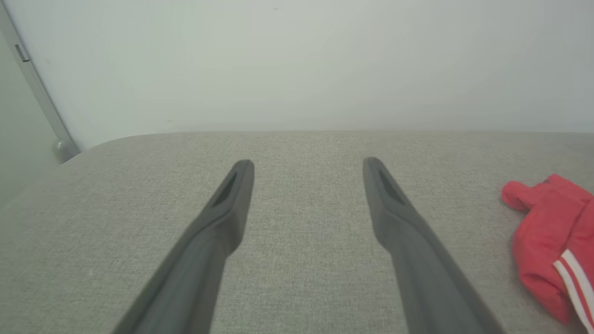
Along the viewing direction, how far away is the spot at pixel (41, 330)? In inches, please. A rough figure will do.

8 inches

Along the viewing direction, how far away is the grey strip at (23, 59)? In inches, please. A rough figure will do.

24 inches

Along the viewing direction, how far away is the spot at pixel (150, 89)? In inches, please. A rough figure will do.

24 inches

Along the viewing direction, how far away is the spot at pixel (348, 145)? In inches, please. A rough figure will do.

15 inches

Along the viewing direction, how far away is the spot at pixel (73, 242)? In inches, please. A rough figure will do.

10 inches

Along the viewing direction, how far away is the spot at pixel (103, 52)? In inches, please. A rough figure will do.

23 inches

